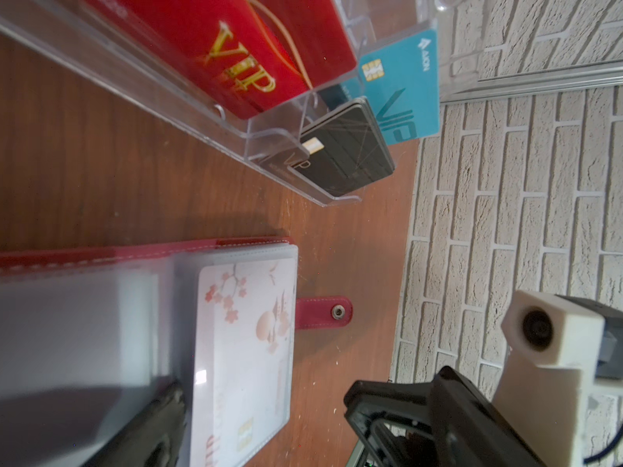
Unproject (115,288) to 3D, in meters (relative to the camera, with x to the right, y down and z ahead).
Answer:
(-0.057, 0.015, 0.074)

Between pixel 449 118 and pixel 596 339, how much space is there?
72.8 centimetres

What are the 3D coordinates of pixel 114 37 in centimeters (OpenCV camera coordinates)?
(-5.4, -5.1, 7.3)

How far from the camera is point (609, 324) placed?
0.403ft

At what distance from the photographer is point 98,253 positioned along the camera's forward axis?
0.073m

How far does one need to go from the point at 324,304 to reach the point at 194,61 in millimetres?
144

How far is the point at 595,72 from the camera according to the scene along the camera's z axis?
584mm

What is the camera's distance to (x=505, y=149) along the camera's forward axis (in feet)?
2.153

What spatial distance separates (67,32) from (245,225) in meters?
0.082

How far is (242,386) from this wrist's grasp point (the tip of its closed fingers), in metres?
0.031

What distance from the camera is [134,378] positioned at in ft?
0.259

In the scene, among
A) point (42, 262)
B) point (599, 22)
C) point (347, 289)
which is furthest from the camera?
point (599, 22)

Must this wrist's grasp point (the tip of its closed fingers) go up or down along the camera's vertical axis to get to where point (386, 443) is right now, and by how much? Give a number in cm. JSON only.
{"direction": "down", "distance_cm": 5.4}

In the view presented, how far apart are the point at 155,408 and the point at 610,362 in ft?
0.639

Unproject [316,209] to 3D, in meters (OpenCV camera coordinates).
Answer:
(0.004, -0.017, 0.198)

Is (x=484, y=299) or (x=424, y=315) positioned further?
(x=424, y=315)

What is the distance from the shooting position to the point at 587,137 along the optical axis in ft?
1.943

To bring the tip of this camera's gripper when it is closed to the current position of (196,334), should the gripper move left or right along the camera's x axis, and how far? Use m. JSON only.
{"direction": "left", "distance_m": 0.037}

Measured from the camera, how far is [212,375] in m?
0.093

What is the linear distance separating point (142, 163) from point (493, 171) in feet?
2.556

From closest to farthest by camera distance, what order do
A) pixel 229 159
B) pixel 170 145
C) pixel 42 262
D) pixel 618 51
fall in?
pixel 42 262
pixel 170 145
pixel 229 159
pixel 618 51

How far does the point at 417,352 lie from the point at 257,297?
70.3cm

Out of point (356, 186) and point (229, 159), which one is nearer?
point (229, 159)

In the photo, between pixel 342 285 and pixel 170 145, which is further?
pixel 342 285

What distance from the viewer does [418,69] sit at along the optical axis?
0.400 ft

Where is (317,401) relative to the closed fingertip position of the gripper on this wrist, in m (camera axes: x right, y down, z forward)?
(0.008, 0.090, 0.142)

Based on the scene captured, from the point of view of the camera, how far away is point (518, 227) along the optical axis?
0.625m
